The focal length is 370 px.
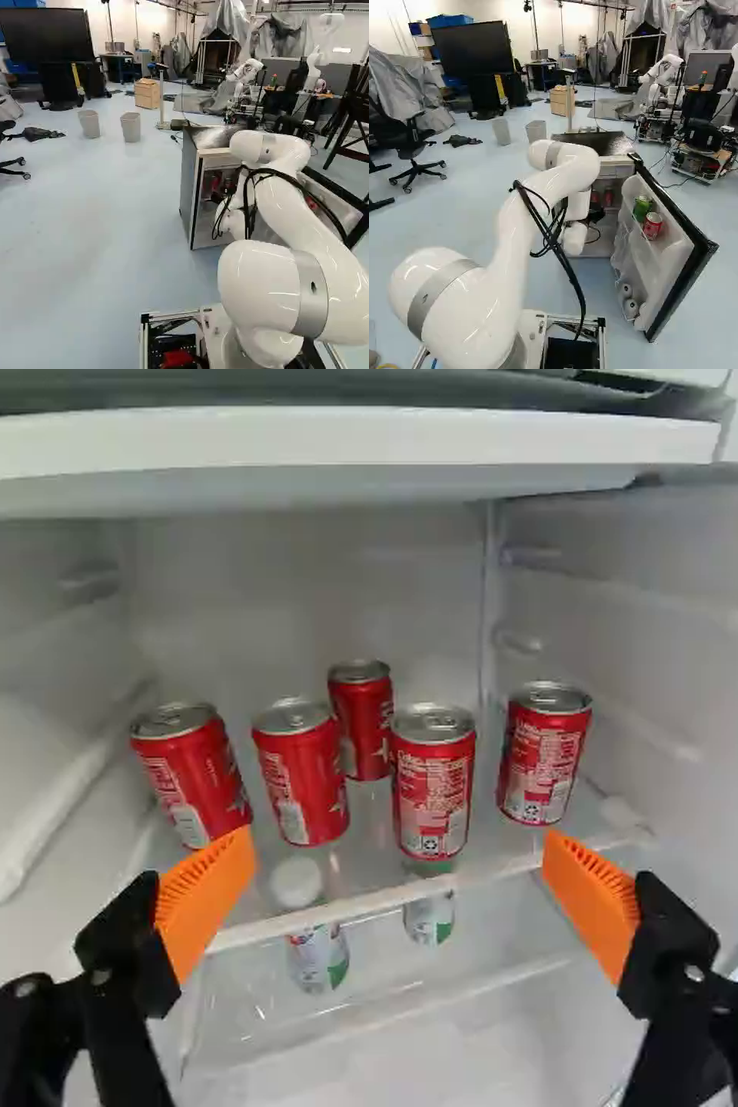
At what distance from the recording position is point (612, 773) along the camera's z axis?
29.1 cm

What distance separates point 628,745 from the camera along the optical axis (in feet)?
0.893

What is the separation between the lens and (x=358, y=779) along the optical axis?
0.351m

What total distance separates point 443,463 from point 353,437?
0.034 metres

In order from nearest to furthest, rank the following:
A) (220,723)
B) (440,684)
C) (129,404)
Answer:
(129,404) → (220,723) → (440,684)

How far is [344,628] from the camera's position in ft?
1.365

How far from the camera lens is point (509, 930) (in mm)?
382

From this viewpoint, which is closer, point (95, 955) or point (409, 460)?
point (95, 955)

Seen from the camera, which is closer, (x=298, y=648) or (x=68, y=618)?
(x=68, y=618)

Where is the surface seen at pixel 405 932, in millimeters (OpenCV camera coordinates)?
(40, 213, 388)

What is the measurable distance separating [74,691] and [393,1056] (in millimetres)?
519

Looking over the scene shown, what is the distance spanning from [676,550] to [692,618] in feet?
0.145

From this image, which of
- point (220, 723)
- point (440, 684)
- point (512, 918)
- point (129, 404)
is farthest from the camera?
point (440, 684)

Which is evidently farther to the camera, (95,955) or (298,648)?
(298,648)

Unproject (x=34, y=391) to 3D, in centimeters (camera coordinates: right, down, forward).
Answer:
(-9.4, -9.8, 10.9)

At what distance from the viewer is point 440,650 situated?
1.463 ft

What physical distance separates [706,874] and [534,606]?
27.2 cm

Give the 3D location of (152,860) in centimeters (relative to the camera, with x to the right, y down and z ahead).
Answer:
(-17.0, 9.8, 30.3)

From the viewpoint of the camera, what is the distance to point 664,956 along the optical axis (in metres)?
0.097

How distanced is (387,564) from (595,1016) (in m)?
0.524

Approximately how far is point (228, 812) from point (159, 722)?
0.078m

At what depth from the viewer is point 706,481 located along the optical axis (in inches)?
7.43

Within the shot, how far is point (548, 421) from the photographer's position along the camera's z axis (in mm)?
134
